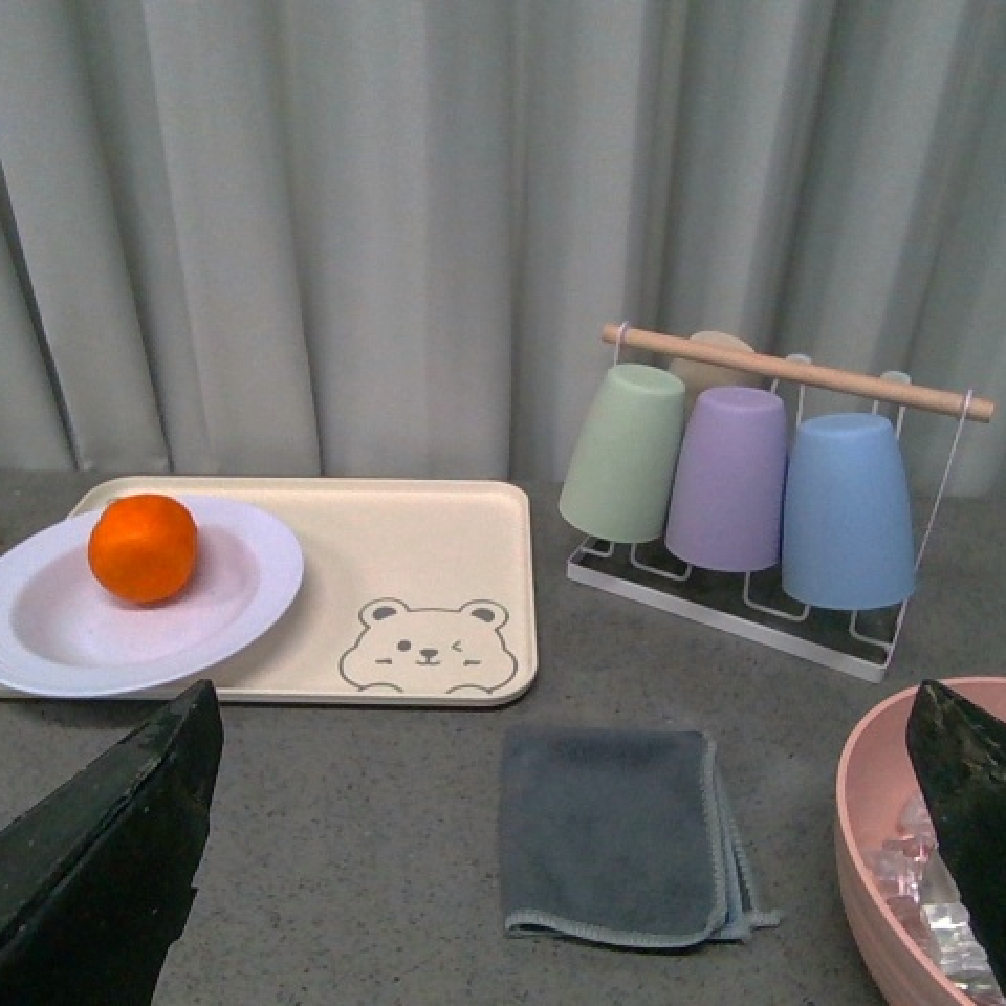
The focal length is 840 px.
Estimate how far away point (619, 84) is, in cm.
62.0
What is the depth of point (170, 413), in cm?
77.2
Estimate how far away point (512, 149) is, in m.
0.653
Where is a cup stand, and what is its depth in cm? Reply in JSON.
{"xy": [724, 606], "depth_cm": 60.3}
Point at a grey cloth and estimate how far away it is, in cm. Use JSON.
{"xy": [615, 828], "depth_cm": 43.6}
